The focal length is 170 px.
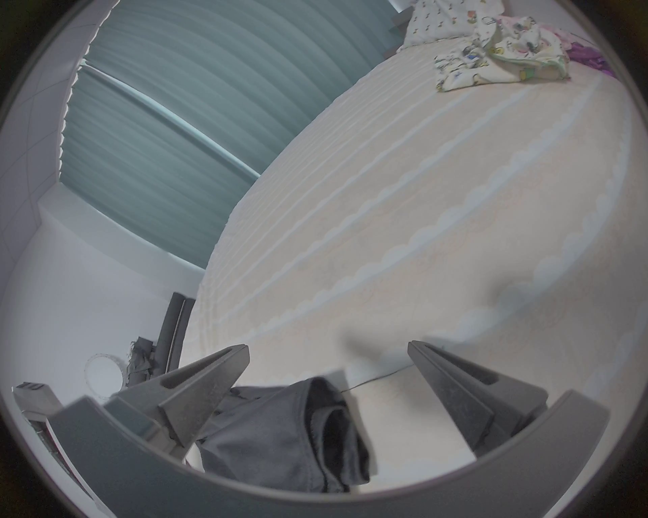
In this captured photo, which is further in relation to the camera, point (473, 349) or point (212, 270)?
point (212, 270)

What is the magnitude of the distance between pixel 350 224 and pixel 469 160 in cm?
14.3

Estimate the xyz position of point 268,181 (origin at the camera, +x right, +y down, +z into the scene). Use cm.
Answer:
(-24.7, -35.3, 73.3)

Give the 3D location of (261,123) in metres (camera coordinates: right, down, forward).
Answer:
(-0.467, -1.029, 1.076)

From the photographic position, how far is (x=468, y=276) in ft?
0.308

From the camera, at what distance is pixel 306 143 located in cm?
60.8

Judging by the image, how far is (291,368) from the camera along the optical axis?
0.163 meters

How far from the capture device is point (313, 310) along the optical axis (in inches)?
7.06

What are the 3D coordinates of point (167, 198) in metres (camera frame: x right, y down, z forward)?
(-1.543, -0.608, 1.316)

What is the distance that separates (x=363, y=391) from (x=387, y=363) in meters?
0.028

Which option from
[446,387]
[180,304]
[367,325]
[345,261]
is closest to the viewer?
[446,387]

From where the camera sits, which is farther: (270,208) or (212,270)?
(212,270)

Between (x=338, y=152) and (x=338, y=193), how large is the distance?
5.84 inches

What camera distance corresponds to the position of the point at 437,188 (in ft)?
0.448

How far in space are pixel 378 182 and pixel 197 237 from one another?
2149 mm

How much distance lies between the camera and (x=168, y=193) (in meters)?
1.287

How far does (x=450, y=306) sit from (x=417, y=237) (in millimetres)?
62

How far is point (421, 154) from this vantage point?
0.167 metres

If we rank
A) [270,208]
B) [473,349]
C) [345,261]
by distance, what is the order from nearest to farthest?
[473,349] < [345,261] < [270,208]

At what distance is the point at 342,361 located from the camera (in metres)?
0.130

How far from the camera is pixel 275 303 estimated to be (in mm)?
235

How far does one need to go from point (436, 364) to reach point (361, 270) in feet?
0.348

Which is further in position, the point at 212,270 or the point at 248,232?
the point at 212,270
